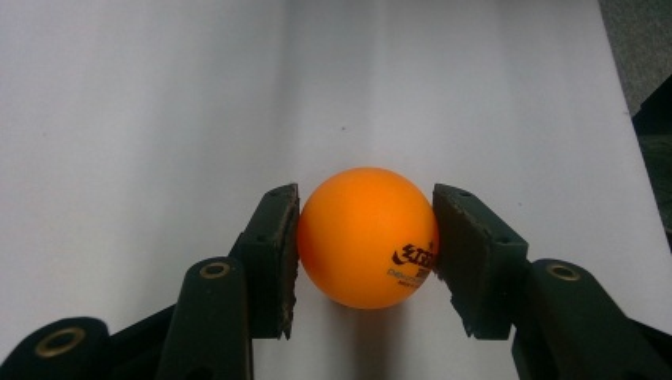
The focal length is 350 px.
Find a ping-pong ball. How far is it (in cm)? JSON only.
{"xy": [366, 233], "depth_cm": 7.7}
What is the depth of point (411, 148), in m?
0.147
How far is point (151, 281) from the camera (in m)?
0.135
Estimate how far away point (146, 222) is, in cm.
14.2
